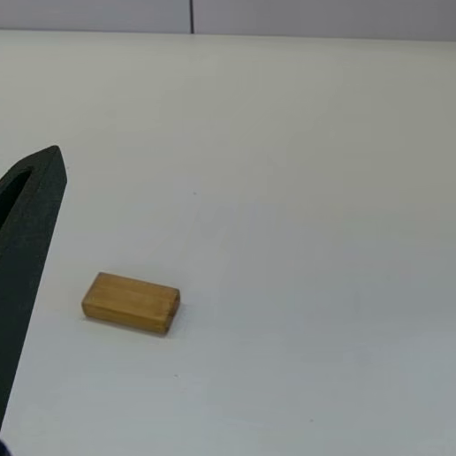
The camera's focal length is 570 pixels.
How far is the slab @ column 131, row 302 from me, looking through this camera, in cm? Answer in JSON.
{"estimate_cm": 34.0}
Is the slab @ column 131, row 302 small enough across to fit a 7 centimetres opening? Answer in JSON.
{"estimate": true}
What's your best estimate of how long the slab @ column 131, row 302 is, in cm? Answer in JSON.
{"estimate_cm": 5.6}
